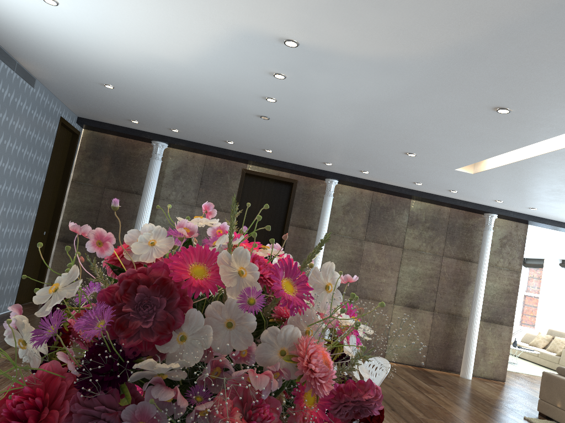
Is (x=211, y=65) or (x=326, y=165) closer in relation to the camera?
(x=211, y=65)

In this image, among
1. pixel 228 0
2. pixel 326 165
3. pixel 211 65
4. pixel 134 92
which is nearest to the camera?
pixel 228 0

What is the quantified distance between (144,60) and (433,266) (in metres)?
6.25

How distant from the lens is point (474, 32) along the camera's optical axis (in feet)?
9.85

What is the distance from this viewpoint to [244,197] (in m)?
8.66

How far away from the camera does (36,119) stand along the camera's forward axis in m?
6.23

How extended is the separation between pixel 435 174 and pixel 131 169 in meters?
4.88

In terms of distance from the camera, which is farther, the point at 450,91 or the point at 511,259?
the point at 511,259

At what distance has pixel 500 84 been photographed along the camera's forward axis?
3.66m

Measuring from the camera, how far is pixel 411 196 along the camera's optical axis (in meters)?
8.52

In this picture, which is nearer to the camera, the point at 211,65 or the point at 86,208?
the point at 211,65

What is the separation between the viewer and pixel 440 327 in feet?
28.5

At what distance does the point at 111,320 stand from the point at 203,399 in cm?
14

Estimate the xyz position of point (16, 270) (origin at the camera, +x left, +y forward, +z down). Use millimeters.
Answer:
(3585, 6603, 793)

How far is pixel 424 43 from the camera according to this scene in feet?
10.7

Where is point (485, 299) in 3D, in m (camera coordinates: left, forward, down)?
(-3.68, 8.85, 1.59)

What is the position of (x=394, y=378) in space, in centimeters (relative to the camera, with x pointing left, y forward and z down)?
(-164, 719, 246)

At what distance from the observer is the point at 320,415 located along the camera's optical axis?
0.64m

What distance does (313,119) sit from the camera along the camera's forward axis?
17.9 ft

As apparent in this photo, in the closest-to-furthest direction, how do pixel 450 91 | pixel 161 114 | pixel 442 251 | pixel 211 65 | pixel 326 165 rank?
pixel 450 91
pixel 211 65
pixel 161 114
pixel 326 165
pixel 442 251

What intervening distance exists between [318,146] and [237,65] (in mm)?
2556

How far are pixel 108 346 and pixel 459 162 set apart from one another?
603cm

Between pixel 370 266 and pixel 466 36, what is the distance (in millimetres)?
5942
